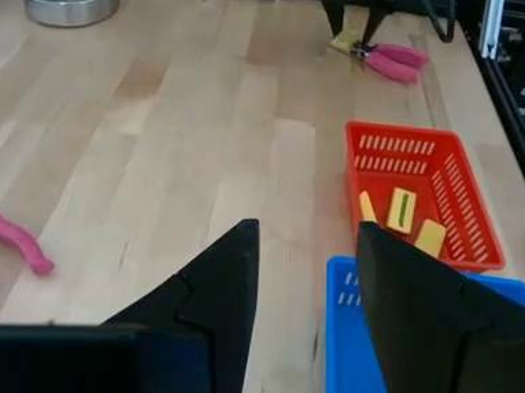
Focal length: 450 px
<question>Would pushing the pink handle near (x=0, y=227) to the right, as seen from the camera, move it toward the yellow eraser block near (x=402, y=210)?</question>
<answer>yes</answer>
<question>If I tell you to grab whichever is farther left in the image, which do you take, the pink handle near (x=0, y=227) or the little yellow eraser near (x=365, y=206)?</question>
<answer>the pink handle</answer>
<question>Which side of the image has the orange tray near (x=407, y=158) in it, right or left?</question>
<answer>right</answer>
